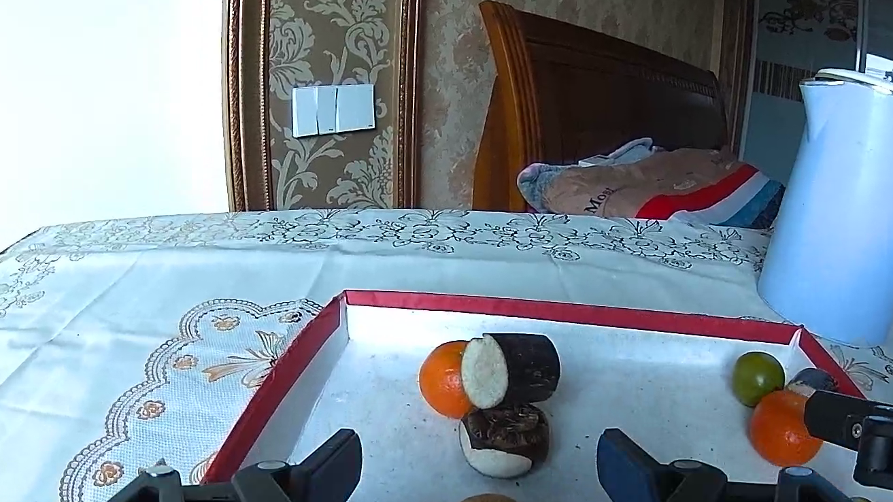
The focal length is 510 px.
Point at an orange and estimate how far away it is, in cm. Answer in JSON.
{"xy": [438, 377], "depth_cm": 25.1}
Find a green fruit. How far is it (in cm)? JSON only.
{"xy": [759, 374], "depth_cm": 26.4}
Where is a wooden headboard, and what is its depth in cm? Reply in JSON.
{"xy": [574, 92], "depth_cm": 128.9}
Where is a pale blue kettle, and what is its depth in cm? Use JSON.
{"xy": [850, 232], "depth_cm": 34.1}
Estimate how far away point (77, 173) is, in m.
0.605
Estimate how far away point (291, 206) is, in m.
0.870
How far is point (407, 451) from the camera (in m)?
0.238
